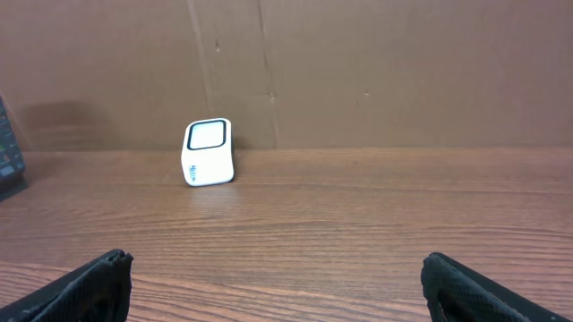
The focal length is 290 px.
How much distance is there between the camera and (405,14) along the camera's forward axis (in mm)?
502

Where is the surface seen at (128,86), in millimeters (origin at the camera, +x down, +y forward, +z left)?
(-173, 676, 364)

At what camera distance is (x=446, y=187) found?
451 millimetres

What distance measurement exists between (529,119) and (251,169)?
528 millimetres

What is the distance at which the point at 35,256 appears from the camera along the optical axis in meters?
0.40

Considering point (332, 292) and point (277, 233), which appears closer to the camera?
point (332, 292)

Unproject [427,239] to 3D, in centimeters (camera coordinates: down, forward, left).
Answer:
(9.7, 35.4, -17.6)

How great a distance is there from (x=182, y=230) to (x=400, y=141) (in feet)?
1.47

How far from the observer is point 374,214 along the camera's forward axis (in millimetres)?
408

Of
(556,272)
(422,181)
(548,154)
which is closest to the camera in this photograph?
(556,272)

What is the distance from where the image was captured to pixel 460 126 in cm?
56.0

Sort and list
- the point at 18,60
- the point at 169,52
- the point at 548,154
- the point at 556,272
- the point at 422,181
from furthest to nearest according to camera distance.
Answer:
the point at 18,60 → the point at 169,52 → the point at 548,154 → the point at 422,181 → the point at 556,272

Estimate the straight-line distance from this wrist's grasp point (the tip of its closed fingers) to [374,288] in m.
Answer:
0.24

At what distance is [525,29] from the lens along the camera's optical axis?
47.6 cm

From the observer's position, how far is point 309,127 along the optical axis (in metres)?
0.62

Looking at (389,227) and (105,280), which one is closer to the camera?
(105,280)

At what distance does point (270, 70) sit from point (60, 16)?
1.621 feet

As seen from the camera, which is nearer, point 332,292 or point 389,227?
point 332,292

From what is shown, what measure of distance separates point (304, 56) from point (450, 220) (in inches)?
14.99

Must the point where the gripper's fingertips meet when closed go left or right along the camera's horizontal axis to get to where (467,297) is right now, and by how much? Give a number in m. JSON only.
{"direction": "right", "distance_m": 0.047}

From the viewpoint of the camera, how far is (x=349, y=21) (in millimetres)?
524

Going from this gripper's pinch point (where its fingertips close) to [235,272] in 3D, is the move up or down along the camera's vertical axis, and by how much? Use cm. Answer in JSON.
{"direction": "down", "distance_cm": 9.6}

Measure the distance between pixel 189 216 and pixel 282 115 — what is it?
0.29 meters

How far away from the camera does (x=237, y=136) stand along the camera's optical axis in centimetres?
66.9

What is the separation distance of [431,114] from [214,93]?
0.45 m

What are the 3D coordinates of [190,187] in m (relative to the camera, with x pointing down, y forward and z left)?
(0.050, 0.534, 0.172)

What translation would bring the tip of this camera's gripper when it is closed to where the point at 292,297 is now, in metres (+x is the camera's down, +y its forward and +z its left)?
(0.107, 0.204, -0.009)
